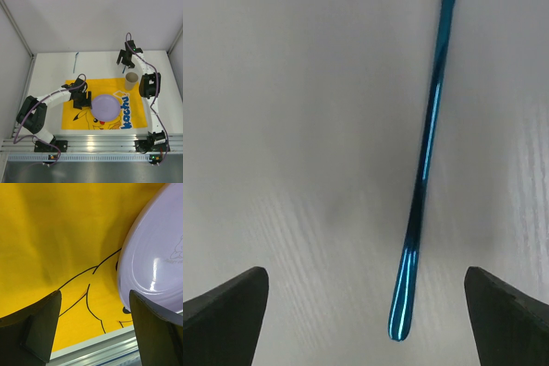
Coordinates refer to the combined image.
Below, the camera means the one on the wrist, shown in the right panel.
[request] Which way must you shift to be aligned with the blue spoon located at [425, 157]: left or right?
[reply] right
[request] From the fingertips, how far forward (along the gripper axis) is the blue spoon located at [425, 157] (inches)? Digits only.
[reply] 1.6
